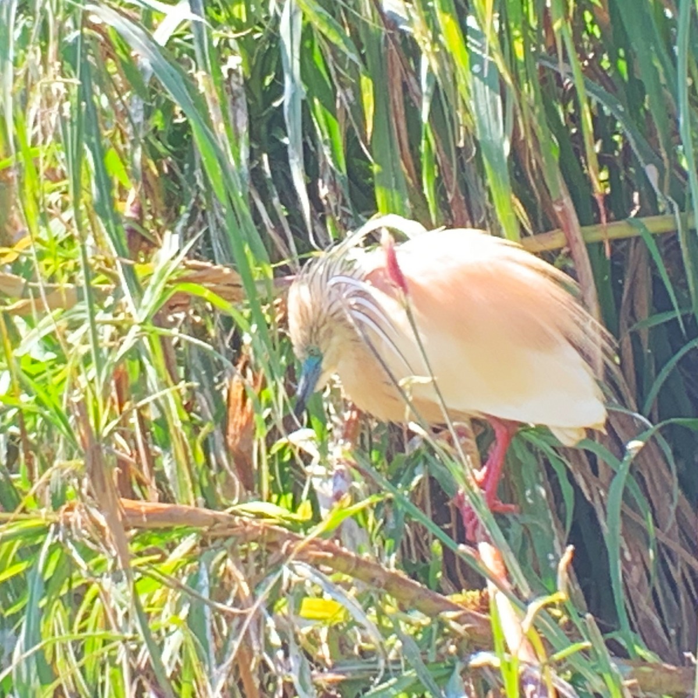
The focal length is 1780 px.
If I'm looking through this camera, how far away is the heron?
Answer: It's roughly 1.67 metres from the lens.
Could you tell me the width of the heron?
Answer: Best guess: 0.29 metres.
